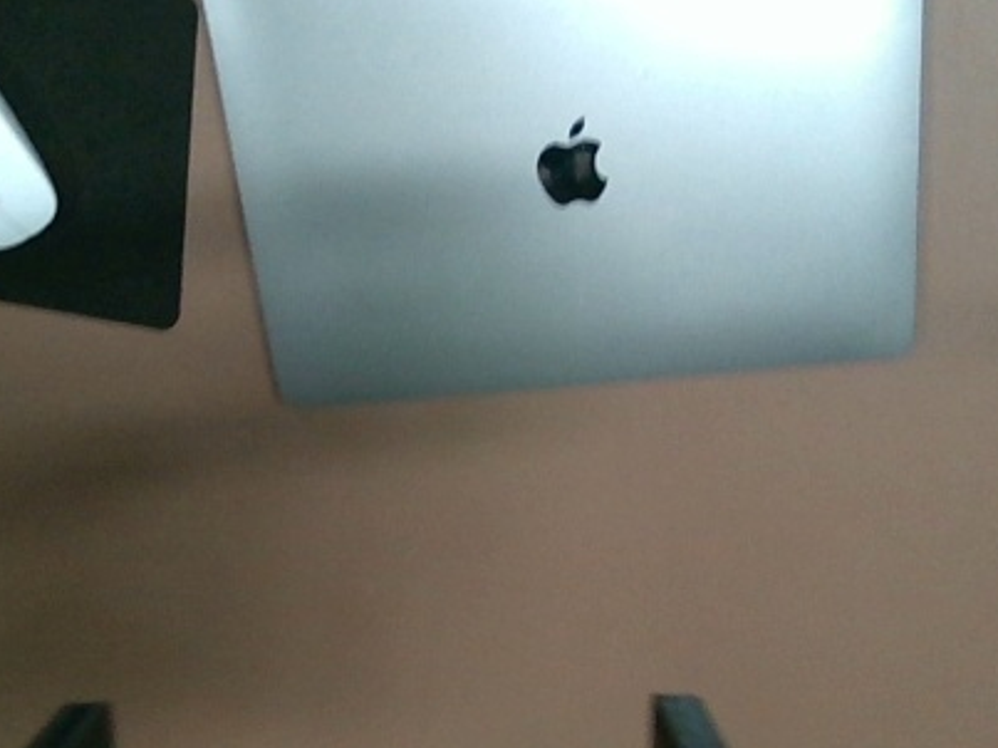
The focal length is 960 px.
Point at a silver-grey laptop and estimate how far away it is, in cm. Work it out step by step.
Location: (585, 142)
Endpoints: (240, 197), (919, 103)
Size in the image = √((919 − 240)² + (197 − 103)²) = 685 px
Physical size ≈ 30.5 cm
Distance = focal length × physical size / size in the image = 960 × 30.5 / 685 = 42.7 cm
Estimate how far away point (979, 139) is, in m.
0.419
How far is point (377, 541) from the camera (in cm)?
50.7
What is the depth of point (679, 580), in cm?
50.0
